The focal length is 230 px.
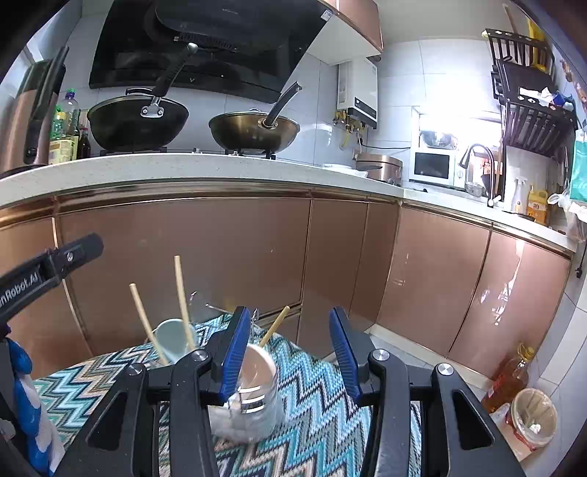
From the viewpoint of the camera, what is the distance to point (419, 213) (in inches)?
34.23

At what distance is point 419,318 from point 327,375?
817mm

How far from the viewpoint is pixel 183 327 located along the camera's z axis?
0.224 metres

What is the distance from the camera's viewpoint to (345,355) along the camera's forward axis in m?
0.088

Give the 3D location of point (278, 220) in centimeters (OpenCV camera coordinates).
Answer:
(-2.7, -8.0, 51.1)

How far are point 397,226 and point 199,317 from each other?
0.907 m

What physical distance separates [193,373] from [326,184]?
56.8 cm

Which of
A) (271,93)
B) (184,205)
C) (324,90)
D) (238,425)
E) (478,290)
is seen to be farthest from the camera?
(324,90)

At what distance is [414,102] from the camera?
3.801ft

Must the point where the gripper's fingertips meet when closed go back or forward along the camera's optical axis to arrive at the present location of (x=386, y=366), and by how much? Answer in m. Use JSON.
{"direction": "back", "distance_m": 0.058}

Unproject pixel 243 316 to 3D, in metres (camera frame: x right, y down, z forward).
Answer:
(-0.024, 0.031, 0.111)

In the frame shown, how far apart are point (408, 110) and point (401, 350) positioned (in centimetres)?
157.5

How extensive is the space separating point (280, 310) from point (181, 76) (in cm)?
95.3

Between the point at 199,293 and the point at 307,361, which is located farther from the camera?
the point at 199,293

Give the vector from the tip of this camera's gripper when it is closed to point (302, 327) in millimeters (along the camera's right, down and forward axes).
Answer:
(38, 191, 566)

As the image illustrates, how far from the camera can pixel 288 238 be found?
0.547 metres

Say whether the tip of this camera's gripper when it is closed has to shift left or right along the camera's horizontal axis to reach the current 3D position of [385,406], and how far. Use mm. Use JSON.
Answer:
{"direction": "right", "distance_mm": 28}

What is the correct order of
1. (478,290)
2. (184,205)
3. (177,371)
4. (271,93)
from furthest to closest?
(271,93) > (478,290) > (184,205) > (177,371)

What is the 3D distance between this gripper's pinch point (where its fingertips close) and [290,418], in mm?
226

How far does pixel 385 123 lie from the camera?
4.464 feet

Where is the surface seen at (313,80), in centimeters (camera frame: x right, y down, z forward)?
(14.5, -107.9, 107.5)

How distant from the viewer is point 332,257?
68.9 centimetres

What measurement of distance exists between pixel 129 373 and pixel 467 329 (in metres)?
1.116

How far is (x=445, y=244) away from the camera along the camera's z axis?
793 mm

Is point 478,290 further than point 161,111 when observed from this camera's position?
Yes

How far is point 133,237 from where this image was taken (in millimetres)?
314

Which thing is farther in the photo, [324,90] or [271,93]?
[324,90]
